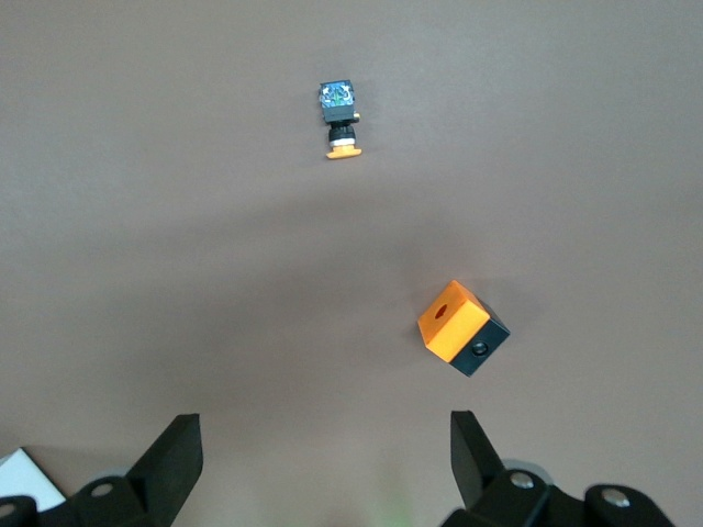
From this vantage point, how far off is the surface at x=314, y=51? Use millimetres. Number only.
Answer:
456
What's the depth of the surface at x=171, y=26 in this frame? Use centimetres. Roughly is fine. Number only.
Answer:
45
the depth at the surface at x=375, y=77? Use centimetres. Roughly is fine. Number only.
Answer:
46
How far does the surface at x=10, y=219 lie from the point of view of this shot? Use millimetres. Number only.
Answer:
510
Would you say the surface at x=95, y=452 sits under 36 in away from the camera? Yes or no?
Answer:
Yes.
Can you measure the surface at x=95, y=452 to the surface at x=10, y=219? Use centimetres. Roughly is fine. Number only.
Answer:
34
